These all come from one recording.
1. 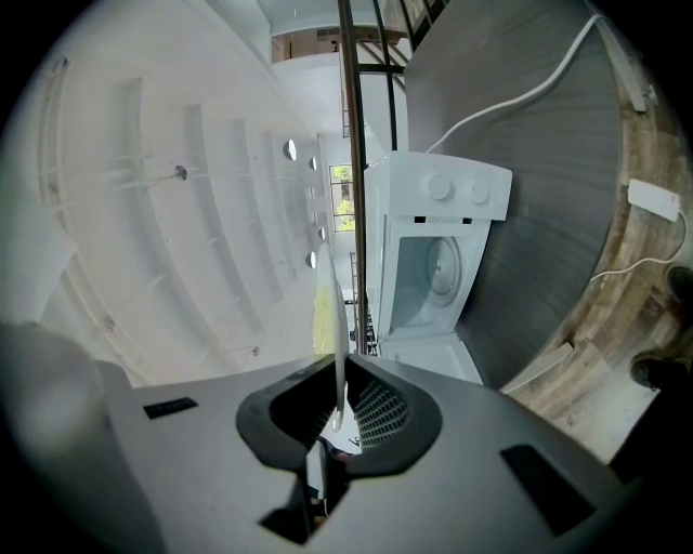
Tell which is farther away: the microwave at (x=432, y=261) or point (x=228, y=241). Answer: point (x=228, y=241)
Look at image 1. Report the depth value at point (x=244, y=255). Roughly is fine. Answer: 4.0 metres
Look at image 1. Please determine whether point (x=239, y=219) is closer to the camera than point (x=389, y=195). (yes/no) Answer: no
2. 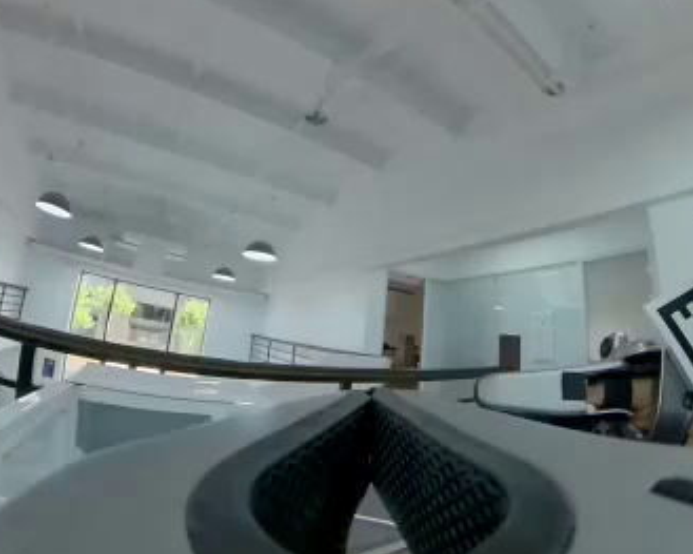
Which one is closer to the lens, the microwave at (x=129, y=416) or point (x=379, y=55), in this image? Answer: the microwave at (x=129, y=416)
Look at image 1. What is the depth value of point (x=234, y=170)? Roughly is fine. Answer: 3.2 metres
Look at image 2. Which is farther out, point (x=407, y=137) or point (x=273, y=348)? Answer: point (x=273, y=348)
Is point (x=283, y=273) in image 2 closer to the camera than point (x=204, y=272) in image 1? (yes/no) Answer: no
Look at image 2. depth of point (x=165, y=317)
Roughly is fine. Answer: 6.7 metres
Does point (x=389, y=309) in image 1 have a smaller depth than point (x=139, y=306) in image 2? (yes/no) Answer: yes
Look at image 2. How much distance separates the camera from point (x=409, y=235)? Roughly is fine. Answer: 3.9 metres
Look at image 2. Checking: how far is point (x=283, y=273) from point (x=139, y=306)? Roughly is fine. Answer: 3.3 metres
